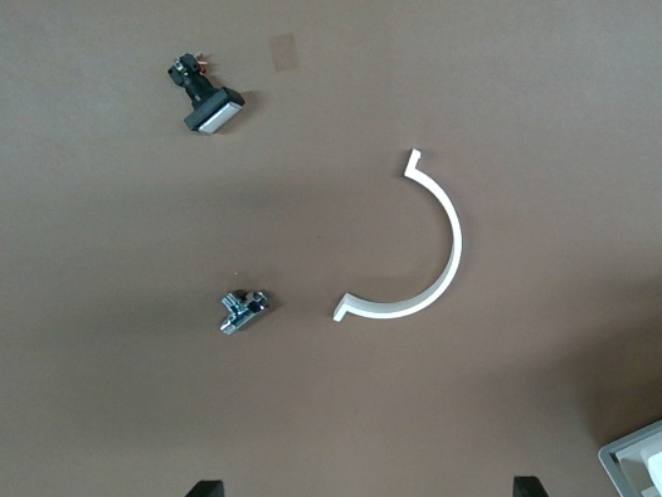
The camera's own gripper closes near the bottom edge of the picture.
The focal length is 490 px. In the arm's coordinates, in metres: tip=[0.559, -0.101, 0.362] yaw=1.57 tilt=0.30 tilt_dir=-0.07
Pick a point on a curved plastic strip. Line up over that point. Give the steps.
Curved plastic strip: at (366, 308)
Spot straight below the gripper: (398, 232)
Error right in the picture ~ -0.035 m
Error up in the picture ~ -0.080 m
Picture right, in the arm's axes = (cos(yaw), sin(yaw)) = (cos(1.57), sin(1.57)) = (0.001, 1.000)
Picture up, in the arm's axes = (-sin(yaw), cos(yaw)) = (-1.000, 0.001)
Move = error right * picture right + error up * picture up = -0.035 * (0.001, 1.000) + (-0.080) * (-1.000, 0.001) = (0.080, -0.035) m
Goal = tip + move = (0.559, -0.101) + (0.080, -0.035) = (0.639, -0.136) m
Distance to move = sqrt(0.080**2 + (-0.035)**2) = 0.087 m
Lined up before the move (within 0.02 m)? 0.087 >= 0.02, so no
